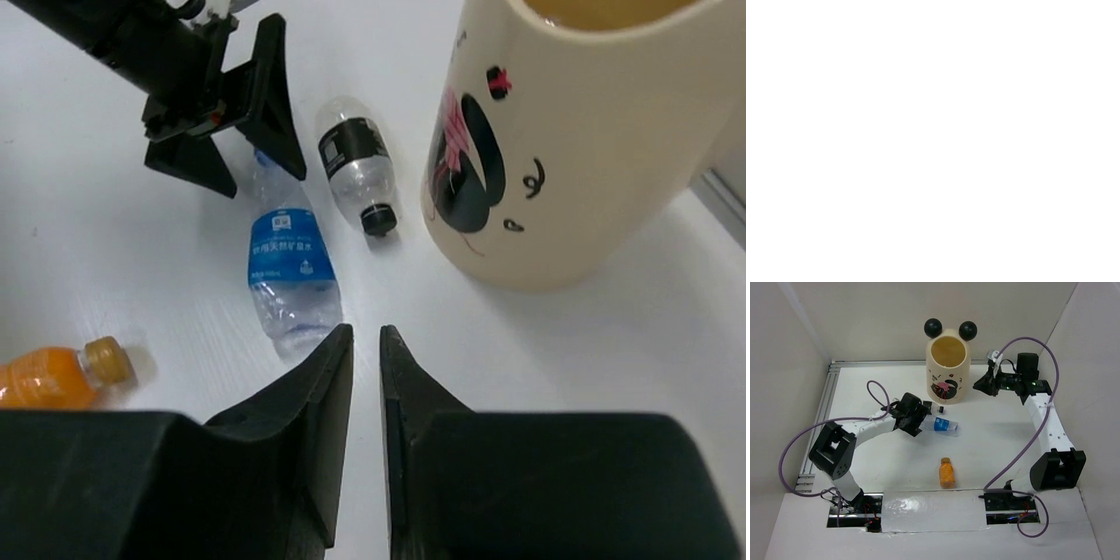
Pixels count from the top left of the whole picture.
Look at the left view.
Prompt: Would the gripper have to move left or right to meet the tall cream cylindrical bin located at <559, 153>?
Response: right

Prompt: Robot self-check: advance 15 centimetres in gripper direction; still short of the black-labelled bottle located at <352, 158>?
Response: yes

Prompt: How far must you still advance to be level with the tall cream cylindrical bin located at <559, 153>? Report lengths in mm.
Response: approx. 140 millimetres

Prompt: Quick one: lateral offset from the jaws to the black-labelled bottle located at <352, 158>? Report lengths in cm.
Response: left: 2.4 centimetres

